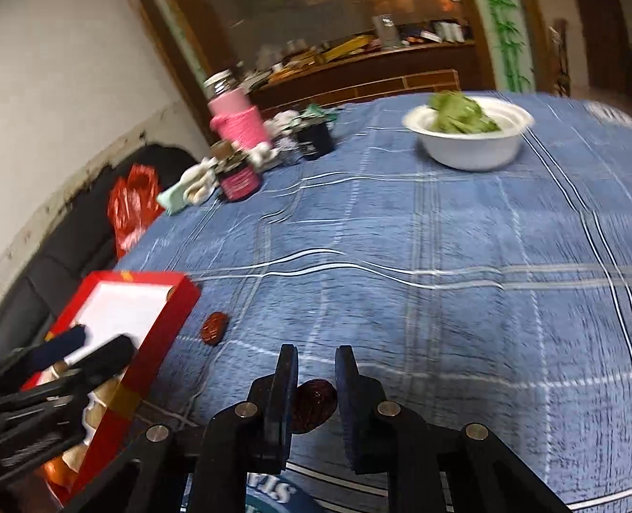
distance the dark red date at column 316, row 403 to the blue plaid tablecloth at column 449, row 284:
4.9 inches
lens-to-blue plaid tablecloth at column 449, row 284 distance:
7.2 inches
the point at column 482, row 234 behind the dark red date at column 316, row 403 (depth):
3.7 inches
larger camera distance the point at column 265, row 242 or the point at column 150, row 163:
the point at column 150, row 163
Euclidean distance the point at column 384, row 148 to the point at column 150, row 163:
50.0 inches
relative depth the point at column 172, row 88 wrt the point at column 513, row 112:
49.3 inches
